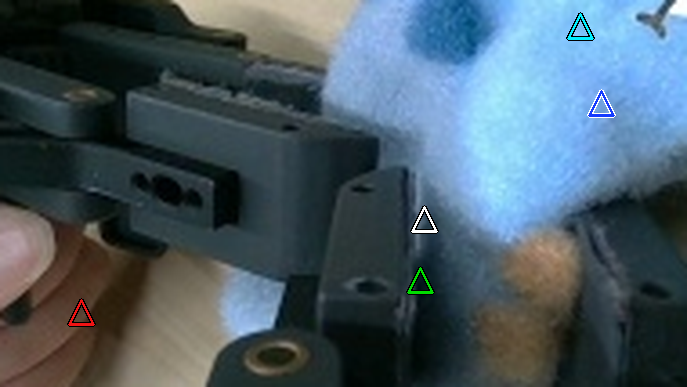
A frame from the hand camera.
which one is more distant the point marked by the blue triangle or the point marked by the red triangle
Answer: The point marked by the red triangle
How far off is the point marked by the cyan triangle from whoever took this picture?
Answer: 87 mm
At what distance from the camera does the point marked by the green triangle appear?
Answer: 94 mm
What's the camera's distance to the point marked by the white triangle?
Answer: 96 mm
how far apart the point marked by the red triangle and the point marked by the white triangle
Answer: 123 mm
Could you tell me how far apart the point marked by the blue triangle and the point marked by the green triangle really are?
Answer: 30 mm
